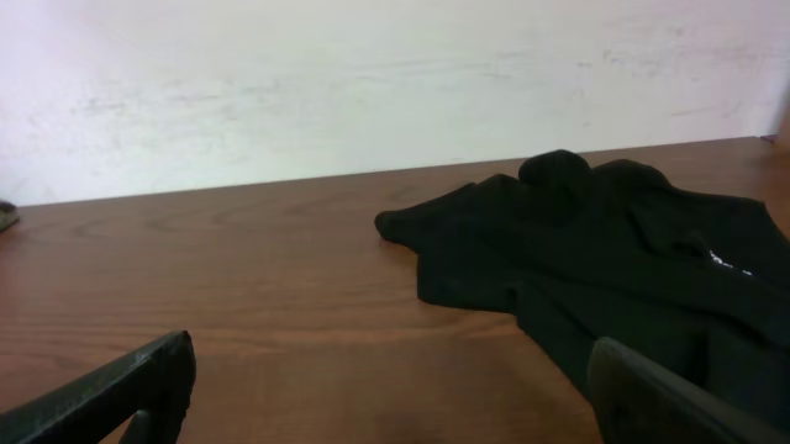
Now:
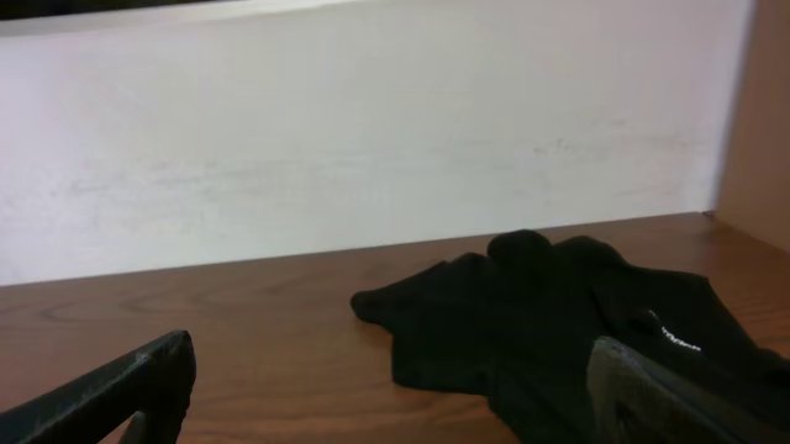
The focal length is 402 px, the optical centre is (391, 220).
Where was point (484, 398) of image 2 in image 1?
[512, 316]
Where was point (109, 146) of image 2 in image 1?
[122, 59]
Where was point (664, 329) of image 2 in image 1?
[712, 253]
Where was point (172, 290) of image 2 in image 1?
[196, 210]
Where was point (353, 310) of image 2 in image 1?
[378, 230]
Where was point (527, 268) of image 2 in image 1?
[563, 189]
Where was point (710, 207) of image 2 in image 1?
[771, 132]
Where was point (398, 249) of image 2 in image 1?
[423, 173]
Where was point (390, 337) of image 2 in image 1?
[416, 256]
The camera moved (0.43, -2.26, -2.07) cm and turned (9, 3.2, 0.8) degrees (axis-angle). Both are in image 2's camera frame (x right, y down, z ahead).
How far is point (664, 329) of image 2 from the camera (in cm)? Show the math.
Same point in image 1: (712, 253)
Lens distortion: small
Corrected for the turn = (712, 253) rotated by (-9, -3.2, -0.8) degrees = (685, 311)
Shift in x = 685 - 664 = 21 px
Pixels from centre = 685 - 391 = 294 px
Depth = (focal length × move right - pixels from centre × move ahead) / shift = (402 × 0.43 - 294 × (-2.07)) / 21 = (172.86 - (-608.58)) / 21 = 781.44 / 21 = 37.2 cm
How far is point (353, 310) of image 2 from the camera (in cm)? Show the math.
Same point in image 1: (378, 230)
Lens distortion: small
Corrected for the turn = (378, 230) rotated by (-9, -3.2, -0.8) degrees = (356, 294)
Shift in y = 294 - 310 = -16 px
Pixels from centre = 294 - 220 = 74 px
Depth = (focal length × move down - pixels from centre × move ahead) / shift = (402 × (-2.26) - 74 × (-2.07)) / (-16) = (-908.52 - (-153.18)) / (-16) = -755.34 / (-16) = 47.2 cm
